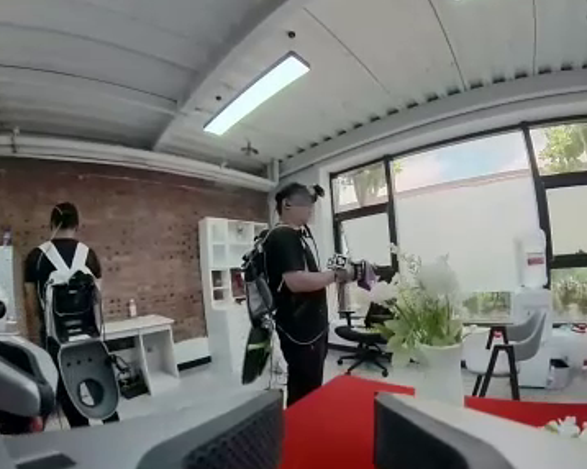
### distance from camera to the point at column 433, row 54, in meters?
Maybe 1.751 meters.

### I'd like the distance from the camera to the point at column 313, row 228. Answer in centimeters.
It's about 367.1 centimeters away.

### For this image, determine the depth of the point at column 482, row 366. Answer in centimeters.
Close to 113.9 centimeters.

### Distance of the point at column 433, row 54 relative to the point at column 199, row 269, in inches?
That's roughly 140.4 inches.

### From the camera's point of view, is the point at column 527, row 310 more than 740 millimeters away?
Yep.

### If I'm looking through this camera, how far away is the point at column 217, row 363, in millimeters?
About 2986 millimeters from the camera.

